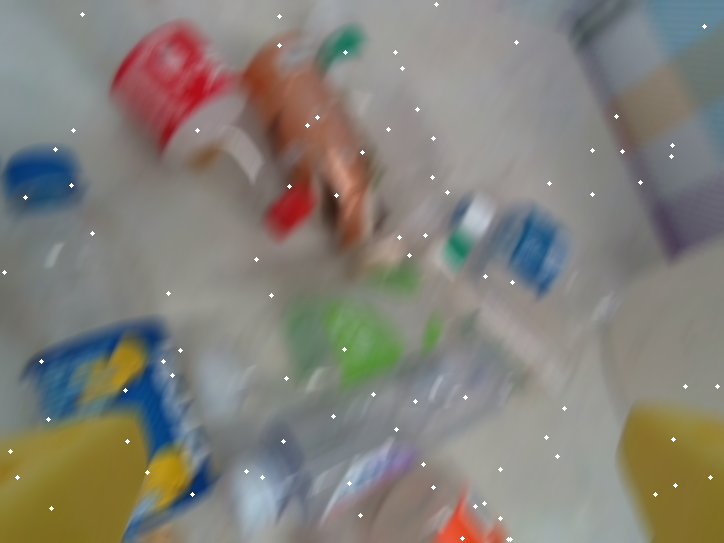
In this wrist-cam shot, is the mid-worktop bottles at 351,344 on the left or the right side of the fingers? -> left
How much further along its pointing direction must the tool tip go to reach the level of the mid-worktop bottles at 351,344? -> ~13.7 centimeters
